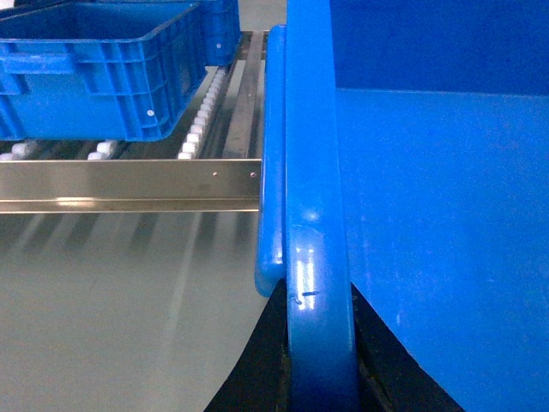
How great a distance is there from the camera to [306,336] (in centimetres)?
7.1

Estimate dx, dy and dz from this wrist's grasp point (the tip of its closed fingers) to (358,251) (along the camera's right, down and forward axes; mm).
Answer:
(44, 4, 140)

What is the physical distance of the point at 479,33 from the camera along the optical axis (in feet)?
0.89

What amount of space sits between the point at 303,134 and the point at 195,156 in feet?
1.79

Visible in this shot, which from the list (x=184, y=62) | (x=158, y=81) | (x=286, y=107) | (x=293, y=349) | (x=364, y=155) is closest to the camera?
(x=293, y=349)

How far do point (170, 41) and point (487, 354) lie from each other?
2.146 feet

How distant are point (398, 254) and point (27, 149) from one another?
2.104 ft

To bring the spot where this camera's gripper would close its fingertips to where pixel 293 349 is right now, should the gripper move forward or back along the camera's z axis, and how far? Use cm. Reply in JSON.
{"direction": "back", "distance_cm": 3.0}

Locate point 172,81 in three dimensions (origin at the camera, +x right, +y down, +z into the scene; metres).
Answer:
(-0.202, -0.246, 0.644)

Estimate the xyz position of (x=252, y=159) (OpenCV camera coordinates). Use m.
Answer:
(-0.045, -0.084, 0.534)

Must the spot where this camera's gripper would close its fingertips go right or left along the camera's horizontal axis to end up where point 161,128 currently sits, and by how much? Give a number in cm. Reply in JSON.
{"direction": "left", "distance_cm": 21.7}

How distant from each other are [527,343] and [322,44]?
22.9 cm

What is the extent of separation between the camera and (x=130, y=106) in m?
0.56

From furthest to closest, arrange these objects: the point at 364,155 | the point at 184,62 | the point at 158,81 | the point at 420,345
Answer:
the point at 184,62, the point at 158,81, the point at 364,155, the point at 420,345

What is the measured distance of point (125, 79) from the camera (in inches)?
20.91

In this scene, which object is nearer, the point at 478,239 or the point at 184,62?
the point at 478,239

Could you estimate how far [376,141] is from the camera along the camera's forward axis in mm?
288

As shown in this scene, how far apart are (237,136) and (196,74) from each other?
31.5 centimetres

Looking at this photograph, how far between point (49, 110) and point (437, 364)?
2.125ft

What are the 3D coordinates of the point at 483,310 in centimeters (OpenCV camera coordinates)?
(13.8, 6.6, 23.6)

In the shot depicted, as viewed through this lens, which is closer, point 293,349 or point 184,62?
point 293,349

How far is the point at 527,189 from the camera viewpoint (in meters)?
0.27

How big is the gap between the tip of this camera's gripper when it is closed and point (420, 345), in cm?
16.4

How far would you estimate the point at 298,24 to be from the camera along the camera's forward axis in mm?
119

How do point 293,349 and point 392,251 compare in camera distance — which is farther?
point 392,251

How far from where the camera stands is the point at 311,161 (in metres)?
0.09

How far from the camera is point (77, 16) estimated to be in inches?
33.82
